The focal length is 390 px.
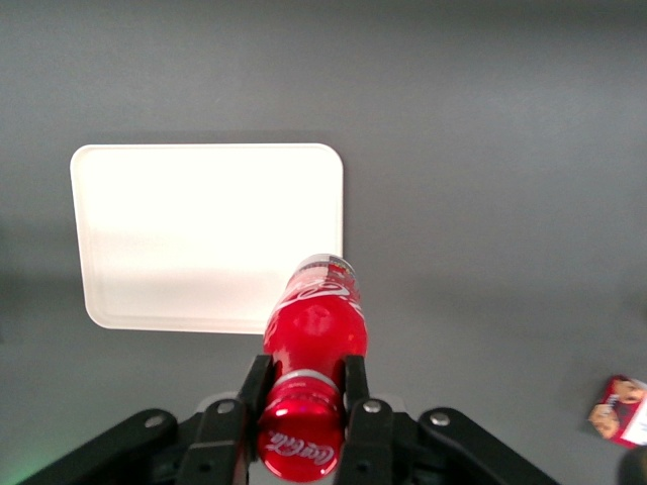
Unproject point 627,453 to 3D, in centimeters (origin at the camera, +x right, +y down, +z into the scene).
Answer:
(44.0, 31.0, 56.9)

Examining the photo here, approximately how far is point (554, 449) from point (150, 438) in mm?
664

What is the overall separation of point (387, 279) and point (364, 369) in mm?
416

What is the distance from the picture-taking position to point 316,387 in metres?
0.126

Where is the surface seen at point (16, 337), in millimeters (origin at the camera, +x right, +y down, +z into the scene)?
(-481, 147, 595)

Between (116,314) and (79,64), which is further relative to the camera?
(116,314)

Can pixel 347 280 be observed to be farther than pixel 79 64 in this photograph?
No

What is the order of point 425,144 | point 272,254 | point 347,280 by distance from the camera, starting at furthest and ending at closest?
point 272,254 → point 425,144 → point 347,280

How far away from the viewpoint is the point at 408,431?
103 mm

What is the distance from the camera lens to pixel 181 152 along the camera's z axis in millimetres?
531

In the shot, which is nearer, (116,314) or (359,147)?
(359,147)

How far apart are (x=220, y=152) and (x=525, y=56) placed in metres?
0.412

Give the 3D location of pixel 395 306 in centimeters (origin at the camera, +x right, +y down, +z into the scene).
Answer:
(9.6, 9.0, 55.1)

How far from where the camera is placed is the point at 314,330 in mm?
163

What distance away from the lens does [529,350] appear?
1.806 feet

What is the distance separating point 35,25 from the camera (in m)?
0.514

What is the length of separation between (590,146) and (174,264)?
0.586 metres

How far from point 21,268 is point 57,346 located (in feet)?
0.423

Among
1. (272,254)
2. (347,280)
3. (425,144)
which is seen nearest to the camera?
(347,280)

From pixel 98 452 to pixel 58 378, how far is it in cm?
65.3

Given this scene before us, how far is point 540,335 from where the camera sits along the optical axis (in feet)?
1.791

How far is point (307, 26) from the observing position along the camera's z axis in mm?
496

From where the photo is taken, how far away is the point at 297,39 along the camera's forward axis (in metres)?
0.499
